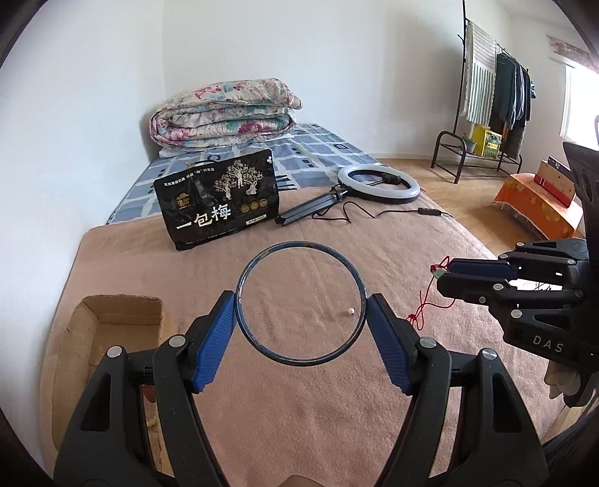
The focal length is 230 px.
Input: Estimate the distance from the camera to the spot at (450, 296). Measure in centimeters. Round it. Answer in JSON.
Output: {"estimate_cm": 13}
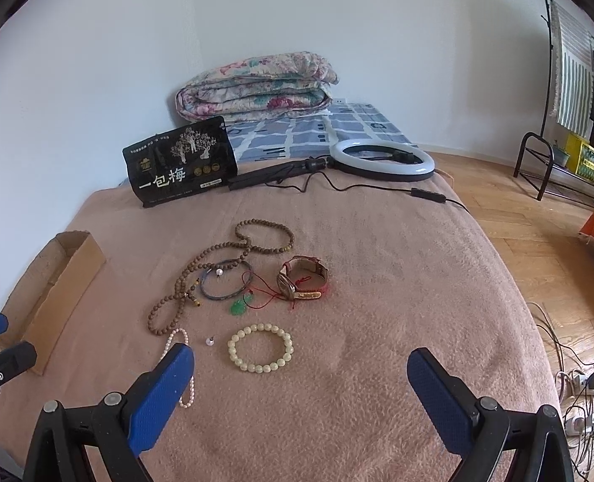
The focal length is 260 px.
Input: Estimate the distance from the camera to the spot at (334, 315). Measure in centimeters. Round it. Answer in JSON.
Output: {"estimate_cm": 26}
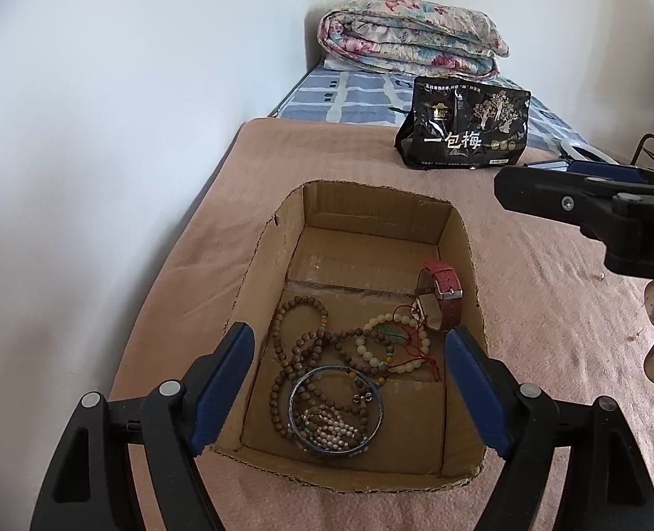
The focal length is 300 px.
Input: Estimate the distance from the camera to the spot at (590, 203). Measure in centimeters. Round it. Answer in JSON.
Output: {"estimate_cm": 7}
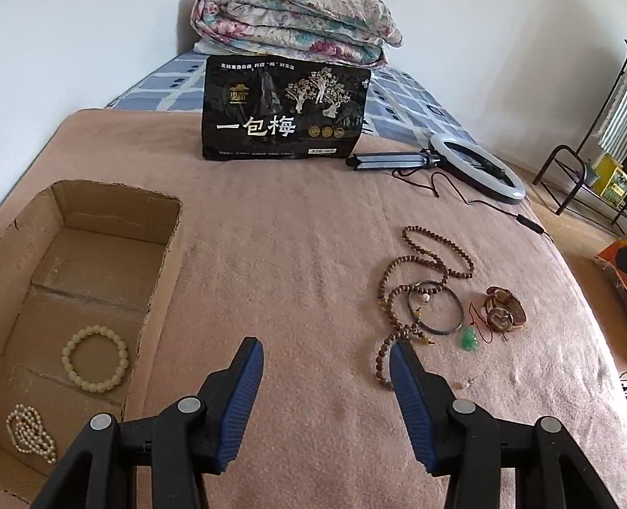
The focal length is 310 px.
Input: Estimate the distance from the camera to the spot at (487, 368). Measure in centimeters. Round it. Answer in JSON.
Output: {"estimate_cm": 27}
